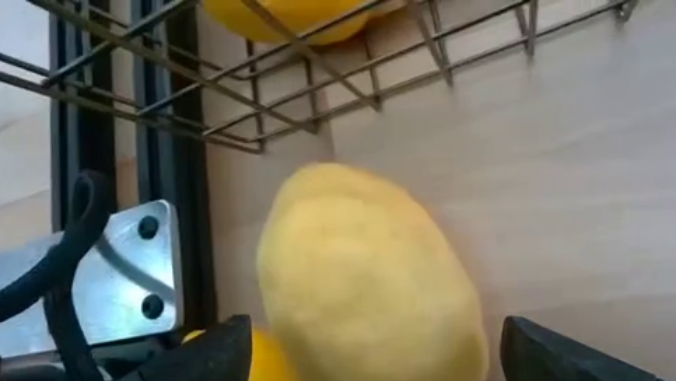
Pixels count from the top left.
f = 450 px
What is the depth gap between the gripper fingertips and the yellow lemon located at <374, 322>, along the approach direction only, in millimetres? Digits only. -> 6
